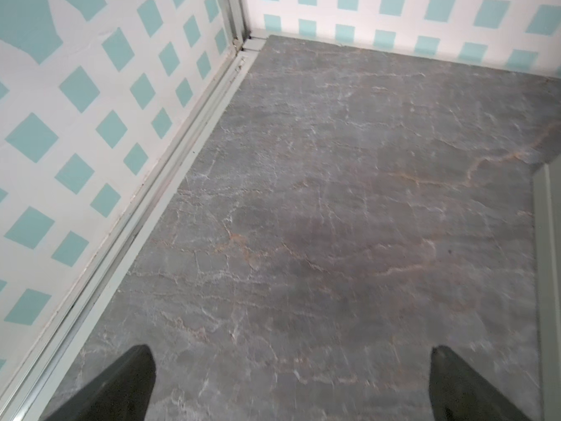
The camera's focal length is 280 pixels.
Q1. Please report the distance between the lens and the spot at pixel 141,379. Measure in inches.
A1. roughly 3.6in

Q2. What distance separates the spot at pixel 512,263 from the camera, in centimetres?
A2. roughly 23.7cm

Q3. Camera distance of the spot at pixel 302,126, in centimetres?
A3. roughly 33.2cm

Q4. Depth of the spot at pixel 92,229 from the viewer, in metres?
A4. roughly 0.328m

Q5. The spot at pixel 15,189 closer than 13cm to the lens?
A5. no

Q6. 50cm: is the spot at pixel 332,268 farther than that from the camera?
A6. no

